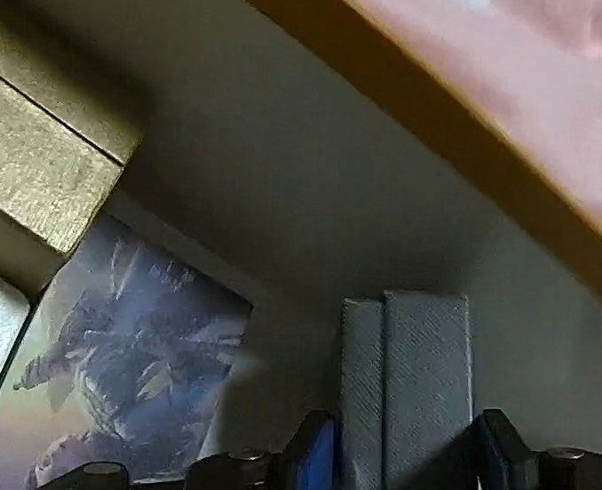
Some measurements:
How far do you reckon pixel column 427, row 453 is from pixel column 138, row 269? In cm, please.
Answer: approx. 9.2 centimeters
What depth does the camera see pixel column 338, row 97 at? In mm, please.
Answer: approx. 137 millimeters
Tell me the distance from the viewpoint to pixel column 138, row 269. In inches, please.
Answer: approx. 7.1 inches
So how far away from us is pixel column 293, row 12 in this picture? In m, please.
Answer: approx. 0.123 meters
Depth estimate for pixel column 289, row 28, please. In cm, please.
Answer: approx. 12.6 centimeters
